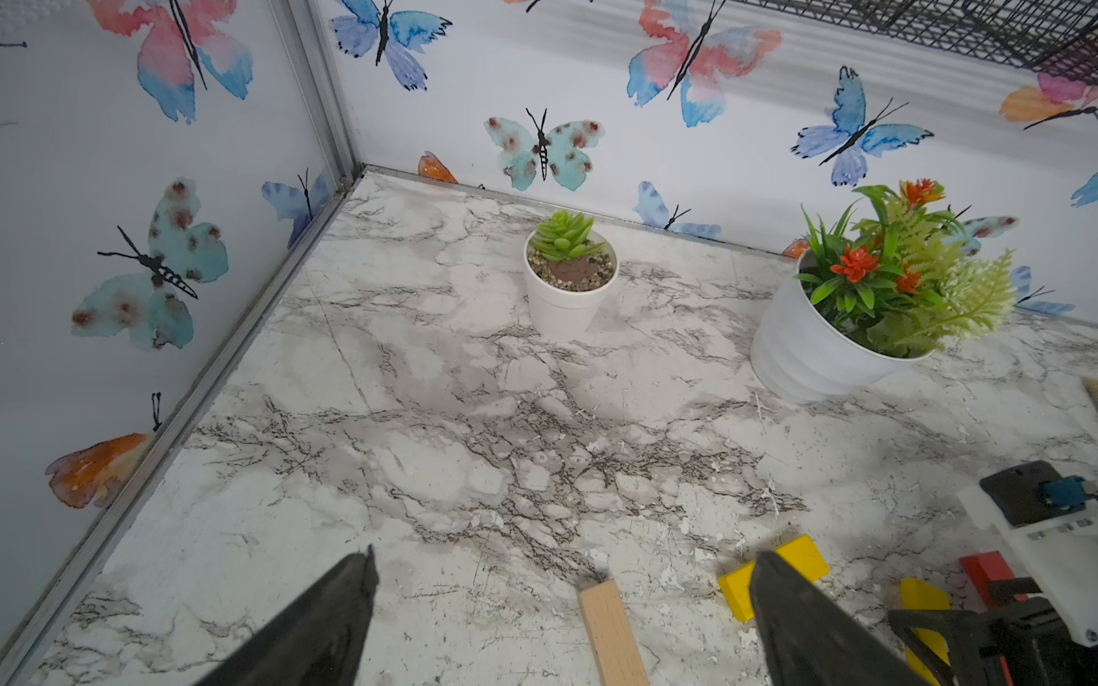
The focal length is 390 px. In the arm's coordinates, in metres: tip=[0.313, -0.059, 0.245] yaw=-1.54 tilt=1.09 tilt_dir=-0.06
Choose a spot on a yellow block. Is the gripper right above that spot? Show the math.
Yellow block: pixel (798, 551)
Spot straight below the gripper: (503, 616)
Offset right in the picture ≈ 0.239 m
Offset up in the picture ≈ 0.042 m
Picture right, in the arm's axes = (cos(yaw), sin(yaw)) = (cos(-1.54), sin(-1.54)) = (0.031, -1.000)
Picture up, in the arm's axes = (-sin(yaw), cos(yaw)) = (1.000, 0.031)
Move = offset right · picture right + offset up · picture up = 0.239 · (0.031, -1.000) + 0.042 · (1.000, 0.031) = (0.049, -0.238) m
Target = tip + move = (0.313, -0.059) + (0.049, -0.238) = (0.362, -0.297) m
Length of the move = √(0.049² + (-0.238)²) = 0.243 m
Lined up (within 0.02 m)? 0.243 ≥ 0.02, so no
